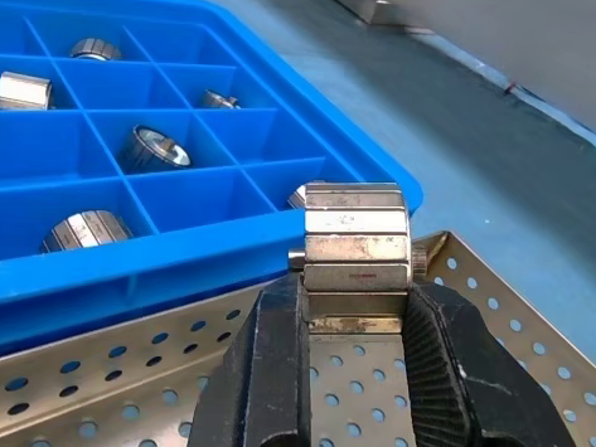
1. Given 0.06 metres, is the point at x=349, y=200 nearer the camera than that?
no
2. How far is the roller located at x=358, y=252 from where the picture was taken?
0.096 metres
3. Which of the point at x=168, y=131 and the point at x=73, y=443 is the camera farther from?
the point at x=168, y=131
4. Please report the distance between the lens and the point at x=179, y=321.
0.163 metres
